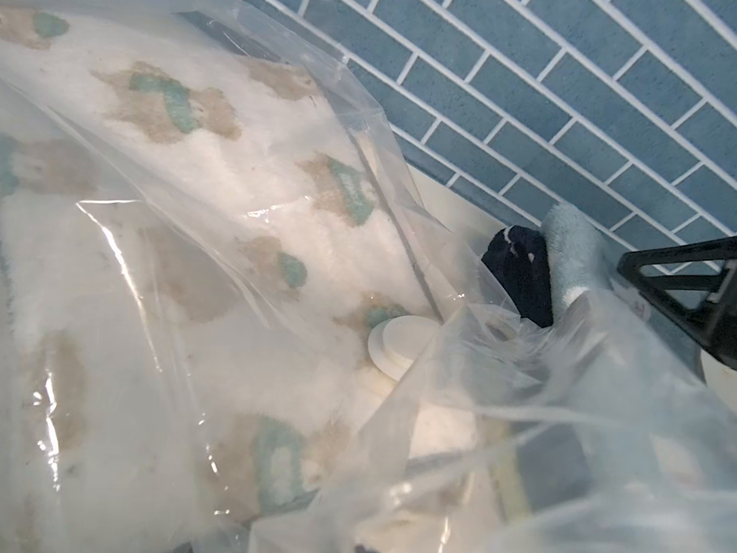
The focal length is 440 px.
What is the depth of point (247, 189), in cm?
27.1
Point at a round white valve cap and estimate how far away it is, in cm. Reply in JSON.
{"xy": [401, 337], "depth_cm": 27.6}
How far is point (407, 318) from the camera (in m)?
0.288
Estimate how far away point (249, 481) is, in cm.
18.9
